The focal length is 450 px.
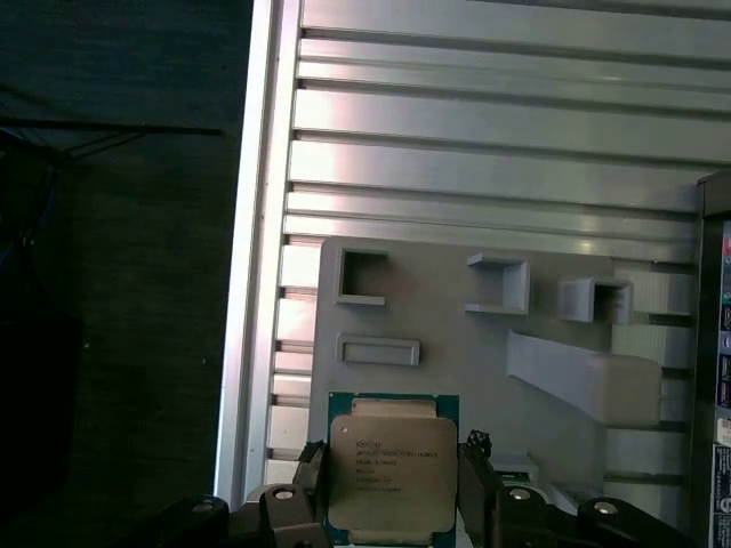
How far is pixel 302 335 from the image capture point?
0.337 m

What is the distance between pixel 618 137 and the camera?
0.342m

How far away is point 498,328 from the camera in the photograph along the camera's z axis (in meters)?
0.330

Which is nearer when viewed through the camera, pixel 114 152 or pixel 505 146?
pixel 505 146

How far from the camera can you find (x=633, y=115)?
34.2 cm

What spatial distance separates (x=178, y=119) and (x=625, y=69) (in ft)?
3.690

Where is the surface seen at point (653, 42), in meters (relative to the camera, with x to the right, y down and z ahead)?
(0.222, -0.182, 0.343)

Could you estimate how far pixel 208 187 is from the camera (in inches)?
46.41

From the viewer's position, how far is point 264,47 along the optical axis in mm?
339

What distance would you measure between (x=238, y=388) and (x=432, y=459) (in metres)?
0.217

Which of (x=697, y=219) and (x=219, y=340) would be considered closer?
(x=697, y=219)

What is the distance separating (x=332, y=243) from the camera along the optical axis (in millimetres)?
334

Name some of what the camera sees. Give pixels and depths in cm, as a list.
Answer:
- single grey fixture [457,343]: 33.0 cm

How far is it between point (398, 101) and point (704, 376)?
0.298 m

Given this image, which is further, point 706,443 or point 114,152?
point 114,152

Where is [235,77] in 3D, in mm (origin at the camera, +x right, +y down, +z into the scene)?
(-340, -539, 1192)

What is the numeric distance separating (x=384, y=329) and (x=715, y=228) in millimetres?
249

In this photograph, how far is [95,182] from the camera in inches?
46.60
